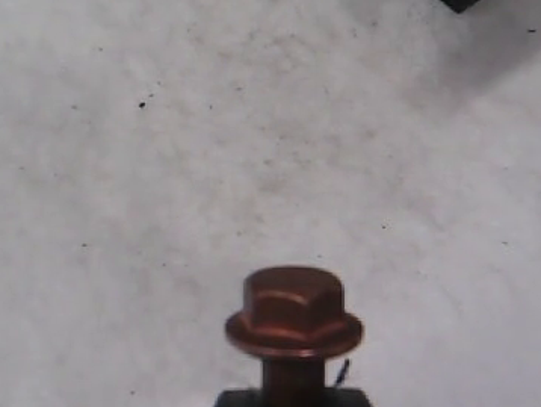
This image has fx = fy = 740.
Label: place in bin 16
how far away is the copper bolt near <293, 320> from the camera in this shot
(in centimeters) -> 10.2 cm
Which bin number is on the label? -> Bin 16
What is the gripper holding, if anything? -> A reddish-brown flanged bolt
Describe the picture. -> A copper-coloured flanged hex bolt stands upright between dark gripper tips at the bottom edge, above a pale, speckled surface with a dark object partly visible at the top right.
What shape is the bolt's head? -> It is hexagonal, with a round flange beneath it.
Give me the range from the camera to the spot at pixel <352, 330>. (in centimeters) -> 10.6 cm
